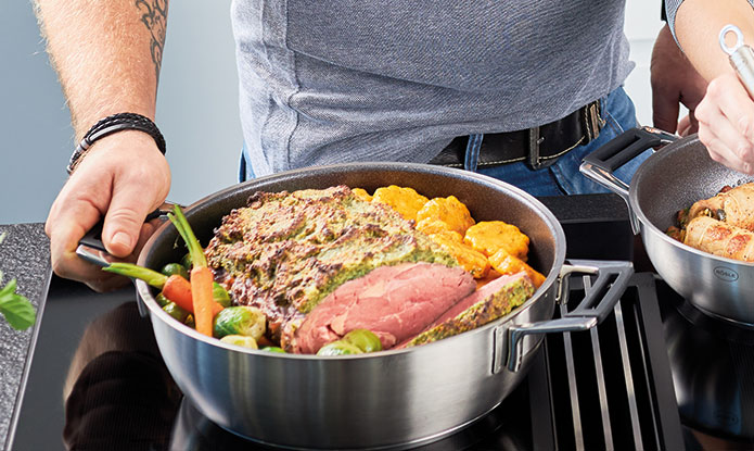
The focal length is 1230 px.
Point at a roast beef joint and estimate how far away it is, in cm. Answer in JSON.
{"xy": [368, 267], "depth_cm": 76.8}
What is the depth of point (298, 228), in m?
0.817
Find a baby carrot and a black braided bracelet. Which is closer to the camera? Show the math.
Baby carrot: at (196, 275), depth ≈ 77.2 cm
Black braided bracelet: at (115, 127), depth ≈ 92.6 cm
Compare the depths: 77.2 < 92.6
Closer: baby carrot
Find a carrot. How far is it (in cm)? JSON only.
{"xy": [202, 299], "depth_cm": 76.0}
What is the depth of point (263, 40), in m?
1.049
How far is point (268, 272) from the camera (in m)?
0.784
